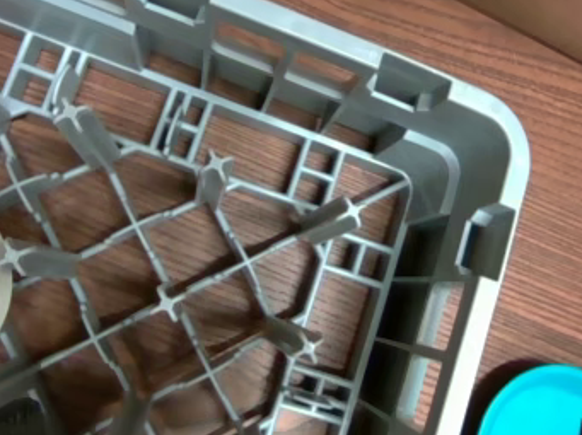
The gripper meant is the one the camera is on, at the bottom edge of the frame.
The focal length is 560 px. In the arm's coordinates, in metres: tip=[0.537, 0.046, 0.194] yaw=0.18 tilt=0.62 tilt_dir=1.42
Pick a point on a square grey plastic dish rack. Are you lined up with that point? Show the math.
Square grey plastic dish rack: at (282, 270)
Where the gripper would land if it went straight down: (226, 346)
Gap right in the image ≈ 0.028 m
Gap up in the image ≈ 0.039 m
Image right, in the arm's axes = (cos(yaw), sin(yaw)) = (cos(0.18), sin(0.18)) = (0.984, 0.179)
Image up, in the arm's axes = (-sin(yaw), cos(yaw)) = (-0.179, 0.984)
Move = gap right × image right + gap up × image up = 0.028 × (0.984, 0.179) + 0.039 × (-0.179, 0.984) = (0.021, 0.043) m
Goal = tip + move = (0.537, 0.046) + (0.021, 0.043) = (0.558, 0.089) m
Length of the move = √(0.021² + 0.043²) = 0.048 m
Lined up (within 0.02 m)? 0.048 ≥ 0.02, so no
